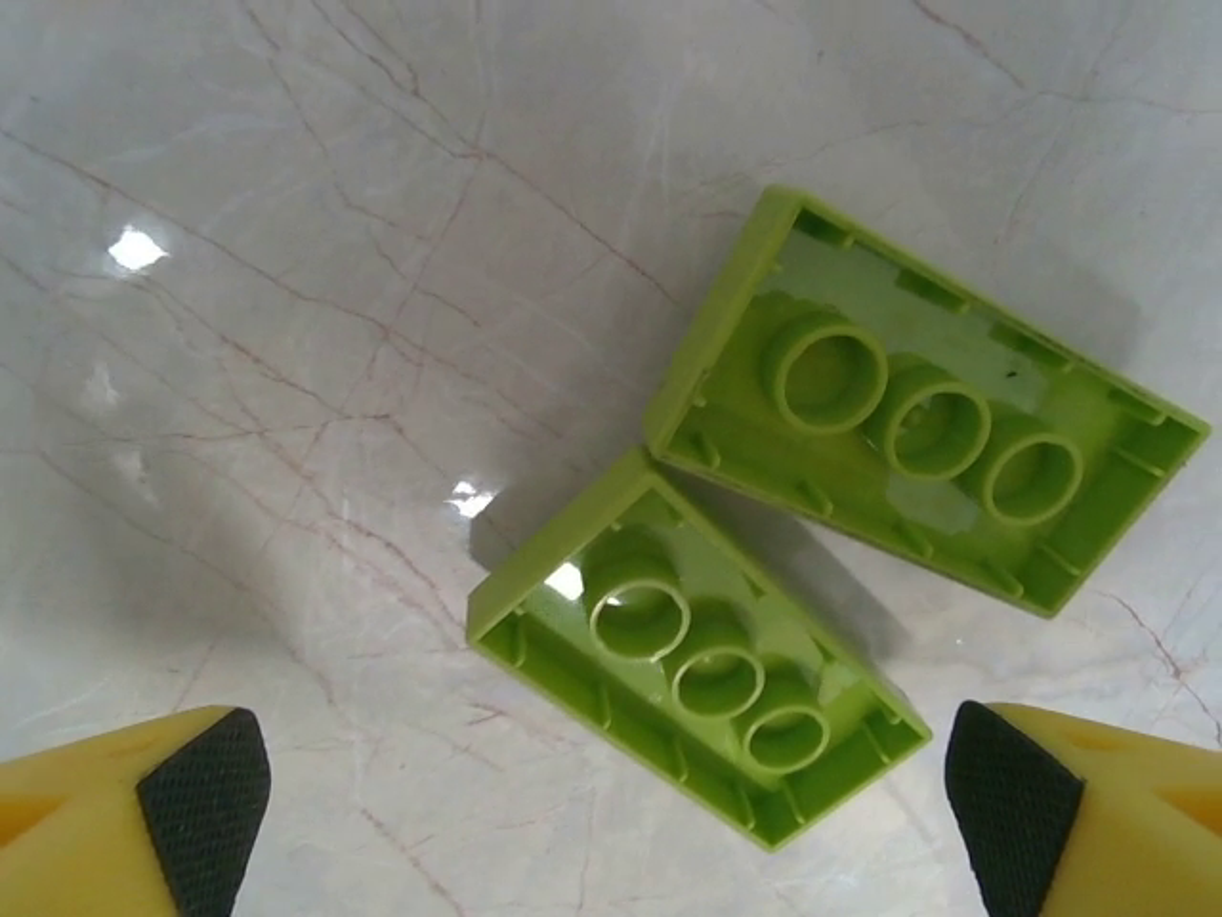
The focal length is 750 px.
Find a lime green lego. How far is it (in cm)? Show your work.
Position in the image: (846, 386)
Edges: (858, 535), (990, 305)
Size in the image = √((990 - 858)² + (535 - 305)²) = 265 px
Physical size ≈ 3.1 cm
Depth = focal length × physical size / size in the image = 750 × 3.1 / 265 = 8.8 cm
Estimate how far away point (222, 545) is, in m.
0.097
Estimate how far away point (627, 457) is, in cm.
9.6
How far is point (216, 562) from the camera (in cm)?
9.8
